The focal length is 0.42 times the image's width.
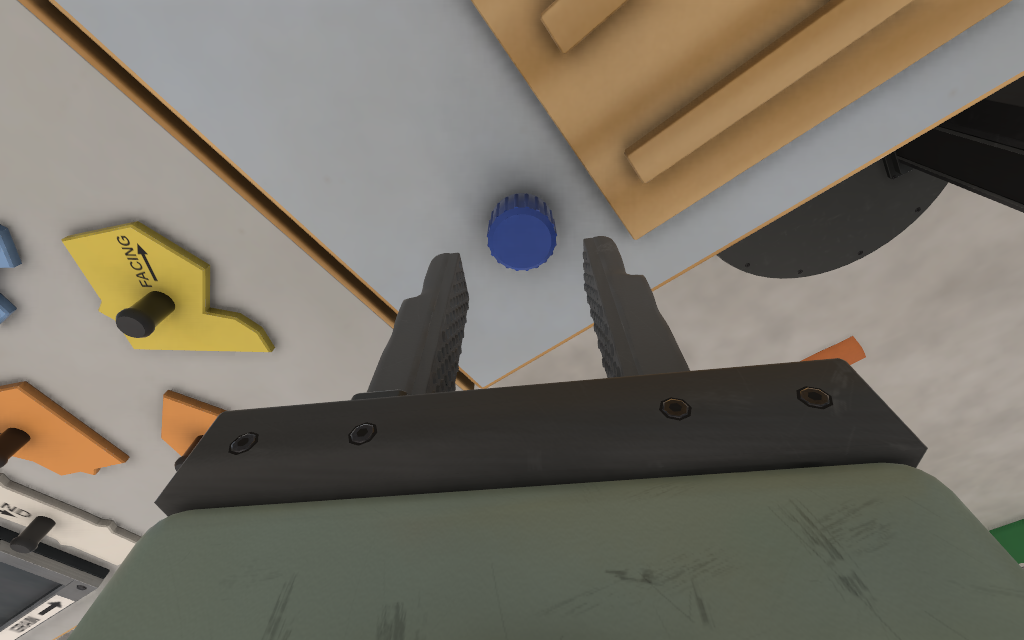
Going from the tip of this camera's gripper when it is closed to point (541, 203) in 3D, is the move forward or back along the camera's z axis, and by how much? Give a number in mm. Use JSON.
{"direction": "forward", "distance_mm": 25}

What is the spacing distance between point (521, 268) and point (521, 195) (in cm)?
3.0

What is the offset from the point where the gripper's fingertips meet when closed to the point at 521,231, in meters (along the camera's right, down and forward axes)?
(0.000, -0.017, 0.018)

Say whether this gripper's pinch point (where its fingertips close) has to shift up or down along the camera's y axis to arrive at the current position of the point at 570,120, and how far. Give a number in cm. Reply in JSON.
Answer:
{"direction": "up", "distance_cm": 5.6}

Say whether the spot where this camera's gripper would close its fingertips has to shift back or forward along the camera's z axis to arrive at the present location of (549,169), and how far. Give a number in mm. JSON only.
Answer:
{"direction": "forward", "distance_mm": 24}

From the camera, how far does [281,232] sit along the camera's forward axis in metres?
0.205

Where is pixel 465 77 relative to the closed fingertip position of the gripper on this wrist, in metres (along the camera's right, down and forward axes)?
(-0.022, -0.073, 0.005)

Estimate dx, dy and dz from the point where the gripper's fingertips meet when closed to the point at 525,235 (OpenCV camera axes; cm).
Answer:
(0.1, -1.6, 1.9)

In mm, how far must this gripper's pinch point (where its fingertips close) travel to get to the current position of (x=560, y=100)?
63

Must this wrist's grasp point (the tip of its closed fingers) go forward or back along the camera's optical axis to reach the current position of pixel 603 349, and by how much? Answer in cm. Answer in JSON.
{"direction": "back", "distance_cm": 4.0}

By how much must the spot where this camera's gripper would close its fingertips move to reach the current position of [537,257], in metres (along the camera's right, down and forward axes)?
(0.006, -0.008, 0.024)

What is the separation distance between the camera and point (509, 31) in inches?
5.99

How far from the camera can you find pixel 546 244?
7.23 inches

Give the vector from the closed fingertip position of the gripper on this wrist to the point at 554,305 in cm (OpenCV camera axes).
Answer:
(1.7, 1.1, 6.3)

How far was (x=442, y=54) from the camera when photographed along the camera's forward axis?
0.164 m

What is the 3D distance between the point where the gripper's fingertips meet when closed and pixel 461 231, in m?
0.054

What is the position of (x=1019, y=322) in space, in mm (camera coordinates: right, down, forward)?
(1317, 6, 1164)

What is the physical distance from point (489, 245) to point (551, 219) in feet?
0.091

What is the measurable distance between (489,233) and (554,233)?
0.087ft

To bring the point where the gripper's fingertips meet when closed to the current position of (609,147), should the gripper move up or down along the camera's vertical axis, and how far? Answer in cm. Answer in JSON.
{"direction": "up", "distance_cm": 4.8}
